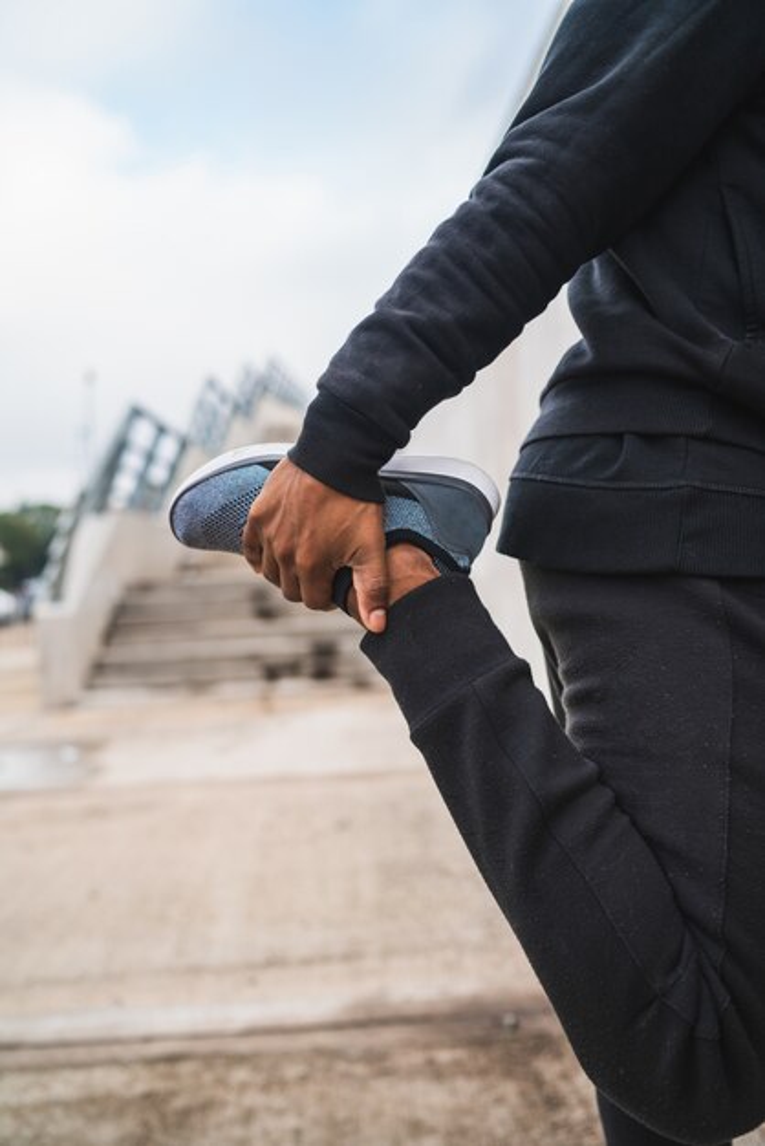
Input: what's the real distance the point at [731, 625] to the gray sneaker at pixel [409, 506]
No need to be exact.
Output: 0.3 metres
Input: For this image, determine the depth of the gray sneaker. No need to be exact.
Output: 1.3 metres
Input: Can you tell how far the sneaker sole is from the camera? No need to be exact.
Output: 1.3 metres
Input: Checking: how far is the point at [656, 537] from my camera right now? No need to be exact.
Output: 1.2 metres
